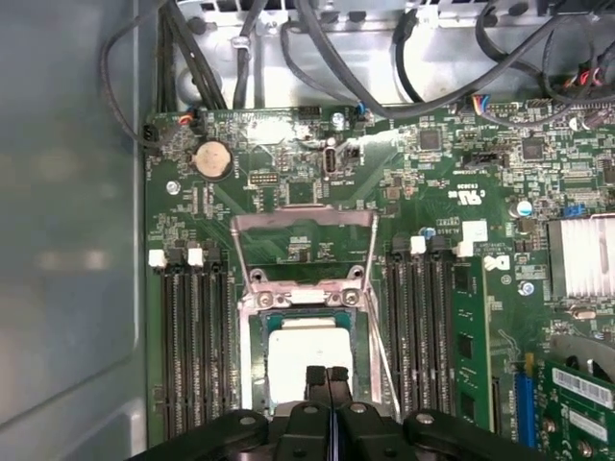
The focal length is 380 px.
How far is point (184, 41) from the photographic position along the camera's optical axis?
0.747 ft

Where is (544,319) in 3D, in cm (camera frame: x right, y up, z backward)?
(13.2, -4.7, -20.8)

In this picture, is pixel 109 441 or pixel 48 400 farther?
pixel 109 441

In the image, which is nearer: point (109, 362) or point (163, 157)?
point (109, 362)

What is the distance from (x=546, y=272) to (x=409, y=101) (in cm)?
12.5

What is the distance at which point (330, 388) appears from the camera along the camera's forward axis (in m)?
0.133

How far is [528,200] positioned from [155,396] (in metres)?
0.234

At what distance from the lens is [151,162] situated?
21.6cm

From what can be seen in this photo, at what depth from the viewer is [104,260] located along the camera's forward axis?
17.6 centimetres

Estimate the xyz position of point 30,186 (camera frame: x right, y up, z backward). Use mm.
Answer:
(-93, 16, -127)

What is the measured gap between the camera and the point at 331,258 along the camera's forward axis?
21.2 cm

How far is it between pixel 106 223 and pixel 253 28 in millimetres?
148

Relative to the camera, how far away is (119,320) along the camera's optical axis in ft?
0.614

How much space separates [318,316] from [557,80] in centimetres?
19.7

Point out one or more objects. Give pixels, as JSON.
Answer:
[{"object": "grey cpu cover", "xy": [306, 219]}]

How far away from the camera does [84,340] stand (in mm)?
158

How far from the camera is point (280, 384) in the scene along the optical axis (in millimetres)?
198
